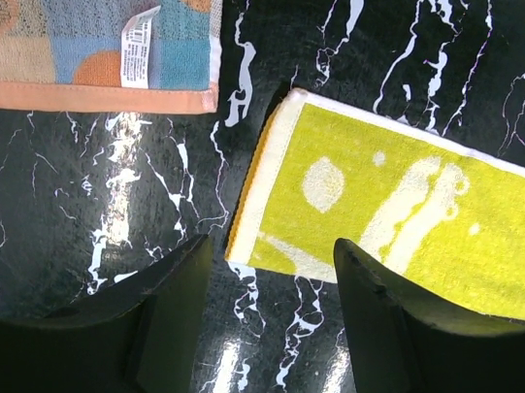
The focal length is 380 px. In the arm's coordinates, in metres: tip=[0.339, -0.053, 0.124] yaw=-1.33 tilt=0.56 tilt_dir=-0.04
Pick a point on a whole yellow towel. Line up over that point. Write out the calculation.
Whole yellow towel: at (485, 230)
Spot straight below the gripper: (245, 171)
Error right in the image: about 0.185 m
Error up in the image: about -0.051 m
Image right, in the arm's axes = (cos(yaw), sin(yaw)) = (cos(-1.33), sin(-1.33)) = (0.238, -0.971)
Image up, in the arm's axes = (-sin(yaw), cos(yaw)) = (0.971, 0.238)
Move = error right * image right + error up * image up = 0.185 * (0.238, -0.971) + (-0.051) * (0.971, 0.238) = (-0.005, -0.192) m
Target = tip + move = (0.339, -0.053) + (-0.005, -0.192) = (0.334, -0.245) m
Distance to move = sqrt((-0.005)^2 + (-0.192)^2) = 0.192 m
Lined up before the move (within 0.02 m)? 0.192 >= 0.02, so no
